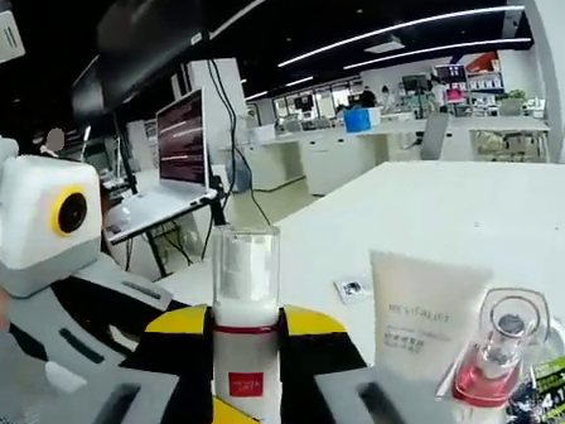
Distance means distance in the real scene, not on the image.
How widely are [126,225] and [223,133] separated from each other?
3.769 m

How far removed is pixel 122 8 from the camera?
47.0 centimetres

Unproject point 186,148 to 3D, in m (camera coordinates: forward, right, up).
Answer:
(0.608, -0.235, 0.155)

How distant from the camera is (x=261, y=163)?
3648 mm

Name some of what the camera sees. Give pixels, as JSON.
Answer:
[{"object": "clear cap", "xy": [497, 347]}]

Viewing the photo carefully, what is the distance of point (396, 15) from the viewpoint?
315.0cm

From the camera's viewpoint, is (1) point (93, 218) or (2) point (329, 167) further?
(2) point (329, 167)

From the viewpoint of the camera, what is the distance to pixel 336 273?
0.429m

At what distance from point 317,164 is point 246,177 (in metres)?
1.191

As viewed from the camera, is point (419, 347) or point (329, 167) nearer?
point (419, 347)

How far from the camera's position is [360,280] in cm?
39.4

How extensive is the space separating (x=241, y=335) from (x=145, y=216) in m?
0.497

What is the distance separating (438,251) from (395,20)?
4.651 meters

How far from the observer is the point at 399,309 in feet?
0.369

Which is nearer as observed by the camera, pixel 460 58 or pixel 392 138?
pixel 392 138

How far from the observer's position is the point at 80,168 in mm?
106

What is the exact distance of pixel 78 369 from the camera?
72 millimetres

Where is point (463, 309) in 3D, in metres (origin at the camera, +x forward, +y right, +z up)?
(0.090, 0.079, -0.043)
